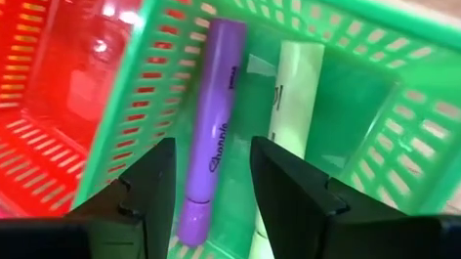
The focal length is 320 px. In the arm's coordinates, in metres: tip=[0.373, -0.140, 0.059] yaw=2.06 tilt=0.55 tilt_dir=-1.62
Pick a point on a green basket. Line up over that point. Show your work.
Green basket: pixel (298, 65)
Where the gripper would land: (259, 122)
Gap right in the image ~ 0.020 m
Gap up in the image ~ 0.029 m
Image right, in the arm's axes = (cos(yaw), sin(yaw)) = (cos(2.06), sin(2.06)) = (-0.470, 0.883)
Image up, in the arm's axes = (-sin(yaw), cos(yaw)) = (-0.883, -0.470)
Move = gap right * image right + gap up * image up = 0.020 * (-0.470, 0.883) + 0.029 * (-0.883, -0.470) = (-0.035, 0.004) m
New position = tip + move = (0.373, -0.140) + (-0.035, 0.004) = (0.338, -0.136) m
Length of the move = sqrt((-0.035)**2 + 0.004**2) = 0.035 m
Lined up to begin with (within 0.02 m)? 0.035 >= 0.02, so no
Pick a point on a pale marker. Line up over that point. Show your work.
Pale marker: pixel (290, 128)
Where the gripper would land: (259, 122)
Gap right in the image ~ 0.017 m
Gap up in the image ~ 0.001 m
Image right, in the arm's axes = (cos(yaw), sin(yaw)) = (cos(2.06), sin(2.06)) = (-0.470, 0.883)
Image up, in the arm's axes = (-sin(yaw), cos(yaw)) = (-0.883, -0.470)
Move = gap right * image right + gap up * image up = 0.017 * (-0.470, 0.883) + 0.001 * (-0.883, -0.470) = (-0.009, 0.015) m
New position = tip + move = (0.373, -0.140) + (-0.009, 0.015) = (0.364, -0.125) m
Length of the move = sqrt((-0.009)**2 + 0.015**2) = 0.017 m
Lined up to begin with (within 0.02 m)? 0.017 < 0.02, so yes
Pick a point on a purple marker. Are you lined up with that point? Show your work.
Purple marker: pixel (212, 128)
Where the gripper would land: (259, 122)
Gap right in the image ~ -0.019 m
Gap up in the image ~ -0.001 m
Image right, in the arm's axes = (cos(yaw), sin(yaw)) = (cos(2.06), sin(2.06)) = (-0.470, 0.883)
Image up, in the arm's axes = (-sin(yaw), cos(yaw)) = (-0.883, -0.470)
Move = gap right * image right + gap up * image up = -0.019 * (-0.470, 0.883) + (-0.001) * (-0.883, -0.470) = (0.010, -0.016) m
New position = tip + move = (0.373, -0.140) + (0.010, -0.016) = (0.383, -0.156) m
Length of the move = sqrt(0.010**2 + (-0.016)**2) = 0.019 m
Lined up (within 0.02 m)? 0.019 < 0.02, so yes
